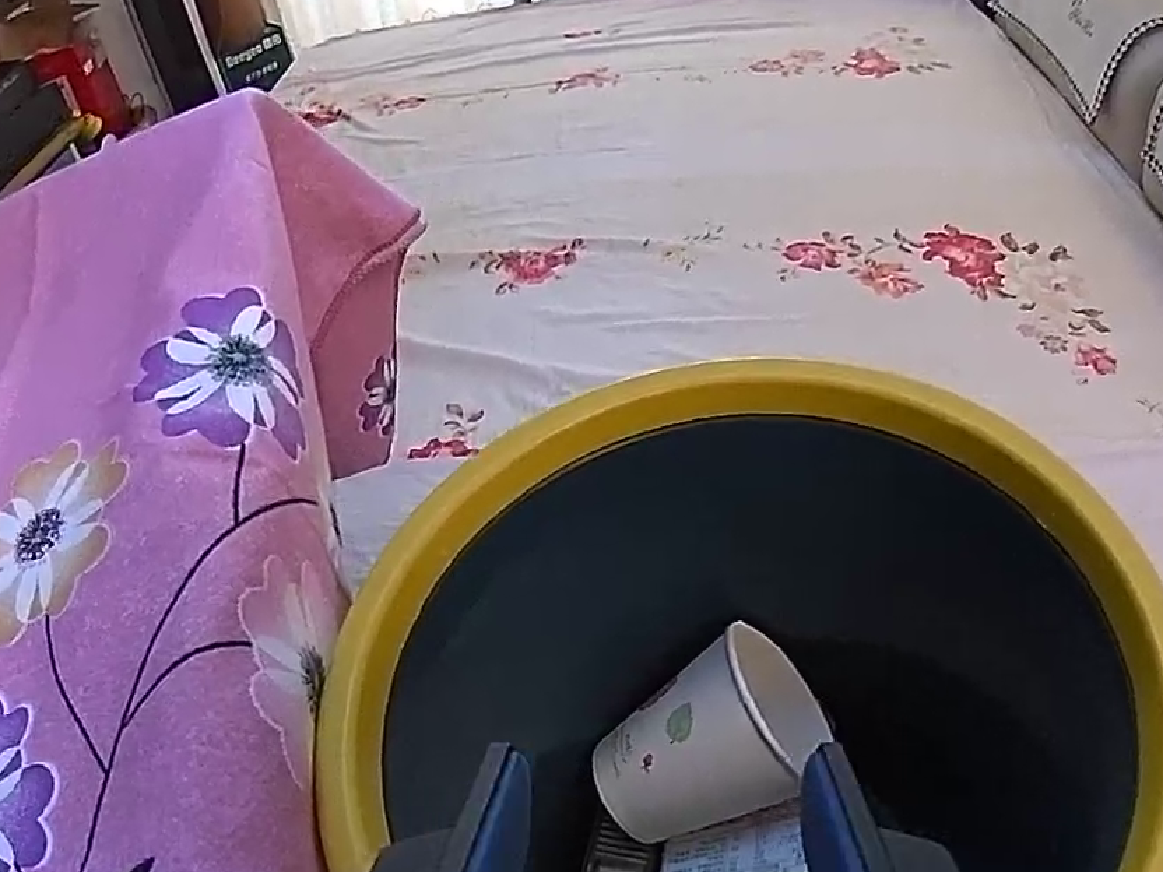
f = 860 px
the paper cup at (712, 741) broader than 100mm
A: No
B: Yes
A: No

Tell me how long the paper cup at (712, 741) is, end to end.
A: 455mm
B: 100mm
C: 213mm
B: 100mm

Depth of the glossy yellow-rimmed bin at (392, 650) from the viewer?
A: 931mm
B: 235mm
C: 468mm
B: 235mm

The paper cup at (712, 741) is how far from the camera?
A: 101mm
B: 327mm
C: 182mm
B: 327mm

